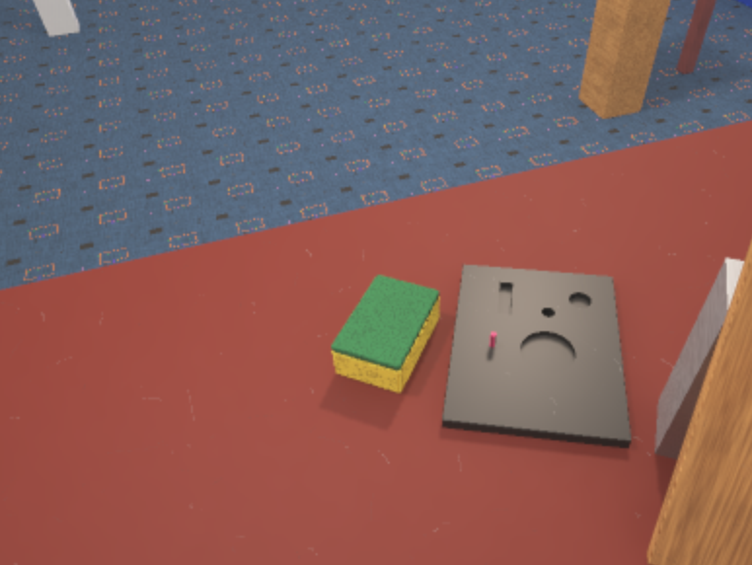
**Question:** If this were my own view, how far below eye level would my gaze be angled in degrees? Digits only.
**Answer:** 43

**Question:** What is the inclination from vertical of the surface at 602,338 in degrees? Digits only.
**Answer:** 90

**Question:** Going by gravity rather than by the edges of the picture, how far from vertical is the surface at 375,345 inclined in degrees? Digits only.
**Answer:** 90

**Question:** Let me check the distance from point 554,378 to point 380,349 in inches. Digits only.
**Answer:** 5

